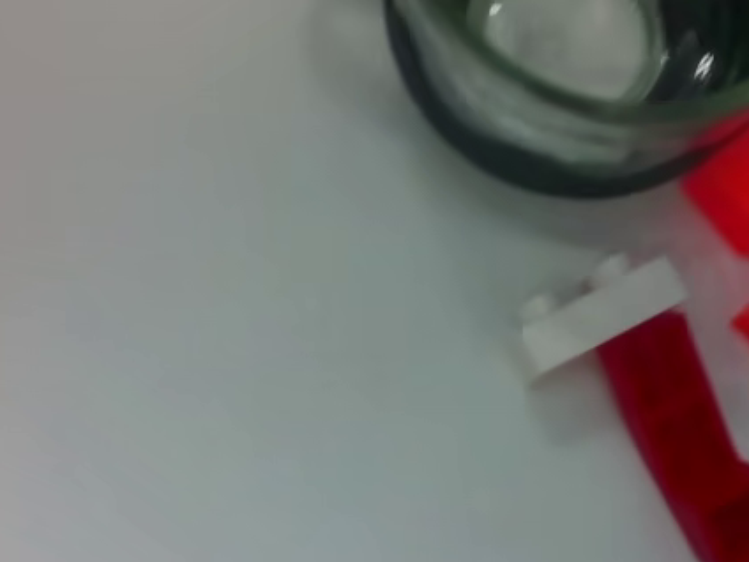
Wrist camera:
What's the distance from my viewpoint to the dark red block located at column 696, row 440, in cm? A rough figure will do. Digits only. 20
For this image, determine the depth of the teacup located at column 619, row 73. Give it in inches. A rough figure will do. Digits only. 9
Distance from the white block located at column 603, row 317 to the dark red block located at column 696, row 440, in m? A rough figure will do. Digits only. 0.03
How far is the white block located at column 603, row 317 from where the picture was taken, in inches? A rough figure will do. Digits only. 8
